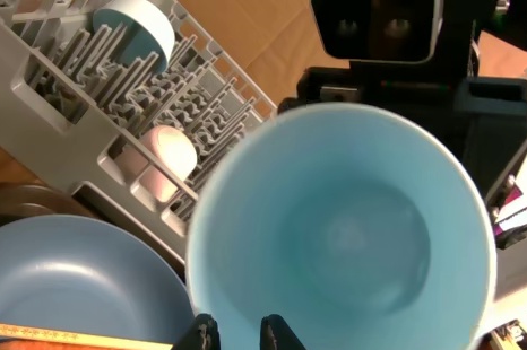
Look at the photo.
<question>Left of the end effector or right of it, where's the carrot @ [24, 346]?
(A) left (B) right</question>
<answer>A</answer>
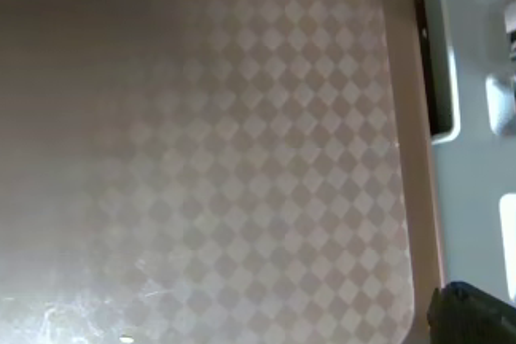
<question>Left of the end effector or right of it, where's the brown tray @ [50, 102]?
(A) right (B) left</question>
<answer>B</answer>
